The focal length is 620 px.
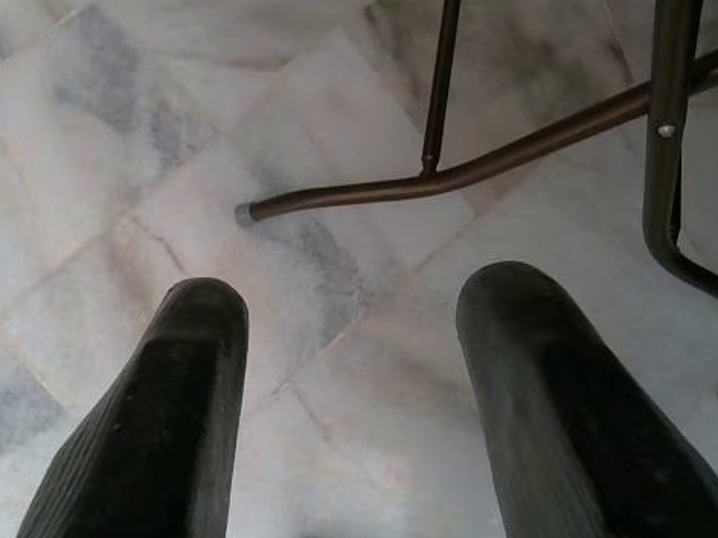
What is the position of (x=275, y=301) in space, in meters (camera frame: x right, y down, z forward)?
(-0.095, 0.036, 0.700)

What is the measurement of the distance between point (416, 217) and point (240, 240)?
0.209 metres

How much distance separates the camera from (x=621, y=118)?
46.0 centimetres

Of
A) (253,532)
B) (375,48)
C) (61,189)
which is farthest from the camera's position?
(375,48)

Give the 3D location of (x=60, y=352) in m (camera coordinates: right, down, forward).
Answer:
(-0.331, 0.093, 0.664)

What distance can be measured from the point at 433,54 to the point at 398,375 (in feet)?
1.361

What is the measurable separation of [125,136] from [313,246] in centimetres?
26.8

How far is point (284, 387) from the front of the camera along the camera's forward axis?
0.675 meters

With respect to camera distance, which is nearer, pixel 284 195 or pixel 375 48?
pixel 284 195

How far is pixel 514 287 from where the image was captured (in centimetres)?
9.7

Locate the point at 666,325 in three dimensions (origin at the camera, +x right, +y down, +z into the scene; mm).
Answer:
(351, 65, 733)

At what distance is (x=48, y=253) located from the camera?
0.692 metres

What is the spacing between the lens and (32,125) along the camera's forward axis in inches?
28.98

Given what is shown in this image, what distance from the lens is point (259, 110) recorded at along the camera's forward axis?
764 millimetres

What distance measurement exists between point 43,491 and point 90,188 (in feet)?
2.389

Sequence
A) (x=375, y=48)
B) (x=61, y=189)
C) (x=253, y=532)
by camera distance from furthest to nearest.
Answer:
1. (x=375, y=48)
2. (x=61, y=189)
3. (x=253, y=532)

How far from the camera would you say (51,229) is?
0.701m

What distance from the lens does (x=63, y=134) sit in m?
0.736

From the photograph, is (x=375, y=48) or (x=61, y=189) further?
(x=375, y=48)

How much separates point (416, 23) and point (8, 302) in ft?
2.003

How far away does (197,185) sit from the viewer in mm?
731

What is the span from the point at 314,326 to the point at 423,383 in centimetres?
13.5

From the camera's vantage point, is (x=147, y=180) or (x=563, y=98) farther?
(x=563, y=98)
